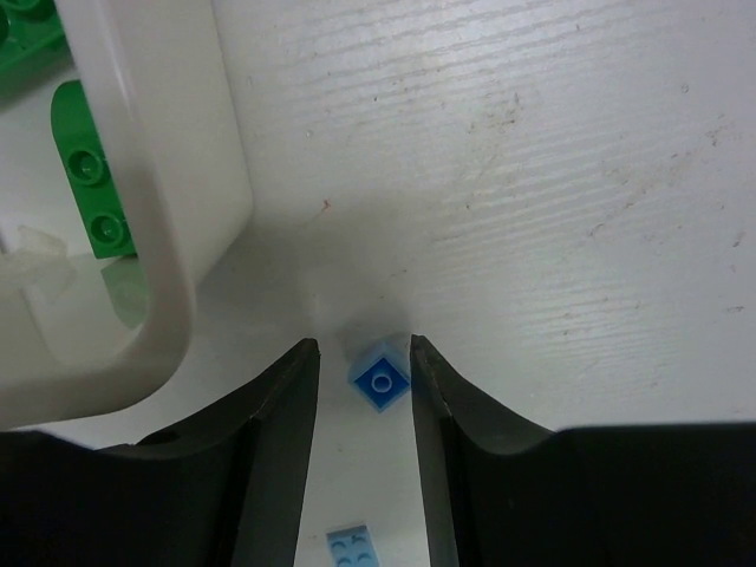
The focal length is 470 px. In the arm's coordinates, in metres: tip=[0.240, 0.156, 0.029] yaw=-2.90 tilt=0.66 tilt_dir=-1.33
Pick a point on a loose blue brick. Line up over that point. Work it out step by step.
Loose blue brick: at (378, 383)
Going straight down, the gripper lands at: (364, 340)
Offset right in the image ≈ 0.005 m
Offset up in the image ≈ -0.013 m
Image right, in the arm's axes = (cos(yaw), sin(yaw)) = (cos(-2.90), sin(-2.90)) = (-0.971, -0.239)
Image up, in the arm's axes = (-sin(yaw), cos(yaw)) = (0.239, -0.971)
Move = offset right * image right + offset up * image up = 0.005 * (-0.971, -0.239) + (-0.013) * (0.239, -0.971) = (-0.008, 0.011) m
Goal = tip + move = (0.240, 0.156) + (-0.008, 0.011) = (0.232, 0.167) m
Distance to move = sqrt((-0.008)^2 + 0.011^2) = 0.014 m
Lined up already (within 0.02 m)? 0.014 < 0.02, so yes
